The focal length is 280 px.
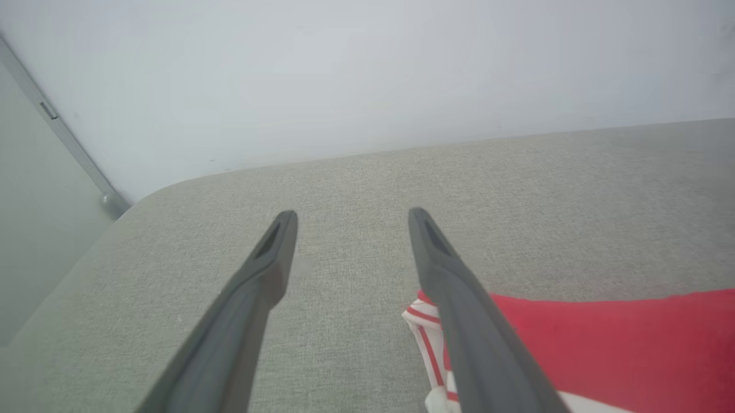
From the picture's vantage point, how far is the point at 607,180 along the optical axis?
306mm

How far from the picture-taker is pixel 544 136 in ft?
1.392

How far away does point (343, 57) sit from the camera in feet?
1.688

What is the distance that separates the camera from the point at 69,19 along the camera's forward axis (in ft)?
1.503

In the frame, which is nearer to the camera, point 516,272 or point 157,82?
point 516,272

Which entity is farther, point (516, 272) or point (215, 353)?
point (516, 272)

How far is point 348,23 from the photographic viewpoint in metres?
0.483

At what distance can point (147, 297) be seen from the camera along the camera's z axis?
0.254 metres

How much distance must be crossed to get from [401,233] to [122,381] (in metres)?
0.253

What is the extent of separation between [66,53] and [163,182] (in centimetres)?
30.8

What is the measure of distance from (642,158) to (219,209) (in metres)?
0.540

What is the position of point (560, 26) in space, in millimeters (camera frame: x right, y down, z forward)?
(348, -307, 492)

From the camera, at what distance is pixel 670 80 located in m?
0.547

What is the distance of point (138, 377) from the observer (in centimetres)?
19.6

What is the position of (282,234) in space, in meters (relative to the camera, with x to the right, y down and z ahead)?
(-0.027, 0.013, 0.090)

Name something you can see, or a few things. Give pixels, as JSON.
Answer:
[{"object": "wall trim strip", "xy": [51, 115]}]

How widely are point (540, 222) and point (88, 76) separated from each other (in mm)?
802

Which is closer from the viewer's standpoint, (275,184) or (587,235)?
(587,235)
